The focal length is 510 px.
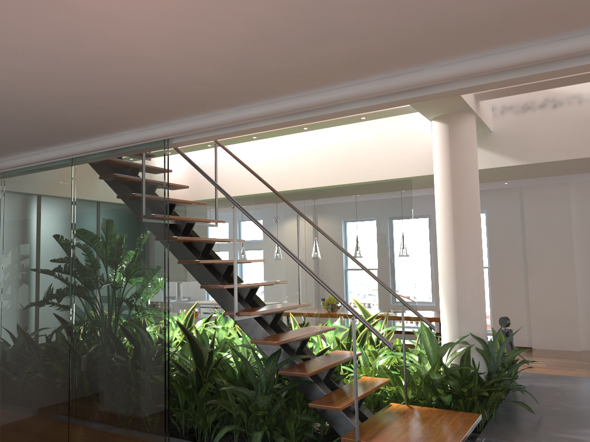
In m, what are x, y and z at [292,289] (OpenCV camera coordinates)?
(-0.03, 0.74, 5.57)

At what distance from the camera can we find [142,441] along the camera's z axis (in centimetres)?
319

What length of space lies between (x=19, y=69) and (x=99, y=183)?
1393 mm

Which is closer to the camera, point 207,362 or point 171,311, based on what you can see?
point 207,362

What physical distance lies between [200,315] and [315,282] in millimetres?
1647

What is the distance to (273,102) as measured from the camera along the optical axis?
107 inches

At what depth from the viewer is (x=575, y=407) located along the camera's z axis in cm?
377

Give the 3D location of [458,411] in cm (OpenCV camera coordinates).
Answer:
(107, 124, 334)

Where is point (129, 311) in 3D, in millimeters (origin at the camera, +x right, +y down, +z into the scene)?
(-1075, 589, 3316)

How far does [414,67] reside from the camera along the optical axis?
230 centimetres

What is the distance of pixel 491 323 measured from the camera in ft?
29.1

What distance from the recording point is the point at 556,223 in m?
8.28

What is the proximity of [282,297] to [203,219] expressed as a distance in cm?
191

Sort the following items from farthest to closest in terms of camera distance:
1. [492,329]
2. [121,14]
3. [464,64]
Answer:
[492,329] → [464,64] → [121,14]

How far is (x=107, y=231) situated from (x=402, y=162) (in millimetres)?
2751

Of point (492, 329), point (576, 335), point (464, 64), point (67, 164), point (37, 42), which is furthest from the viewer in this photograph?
point (576, 335)

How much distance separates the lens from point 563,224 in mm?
8228

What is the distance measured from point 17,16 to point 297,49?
1.01 metres

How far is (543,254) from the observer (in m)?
8.35

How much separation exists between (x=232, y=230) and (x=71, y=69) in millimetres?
3892

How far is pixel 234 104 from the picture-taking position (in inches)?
109

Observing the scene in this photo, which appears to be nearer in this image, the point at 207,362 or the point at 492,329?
the point at 207,362

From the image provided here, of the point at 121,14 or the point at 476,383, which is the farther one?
the point at 476,383
